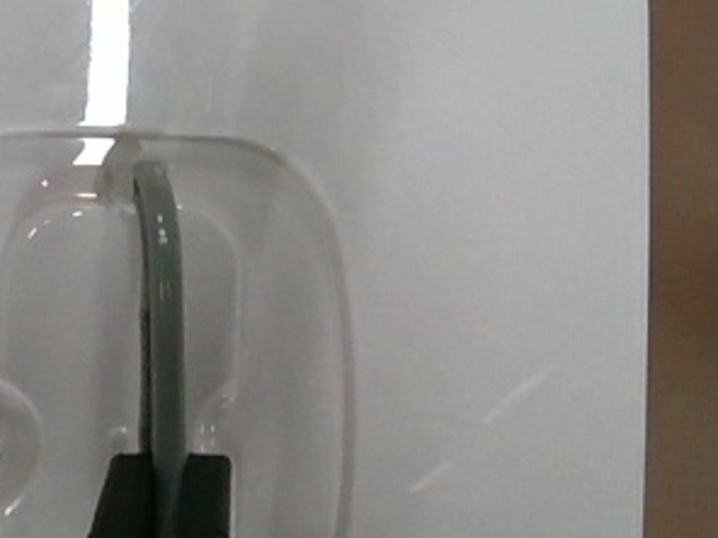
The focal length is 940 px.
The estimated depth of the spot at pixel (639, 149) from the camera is 0.210 meters.
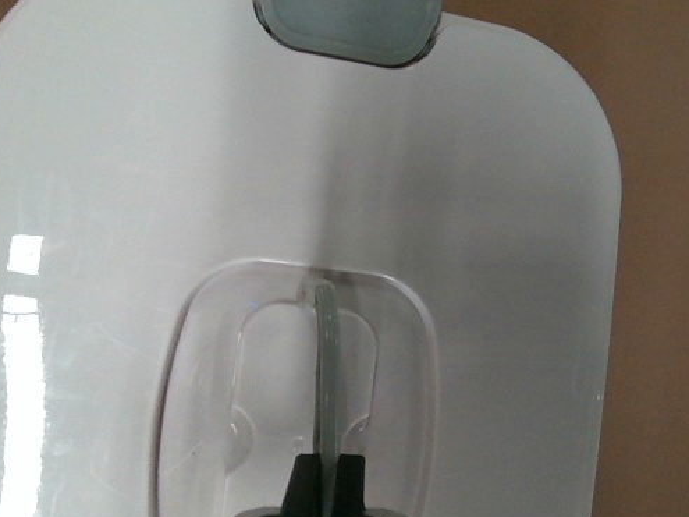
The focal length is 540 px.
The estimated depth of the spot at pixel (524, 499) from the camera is 0.205 meters.
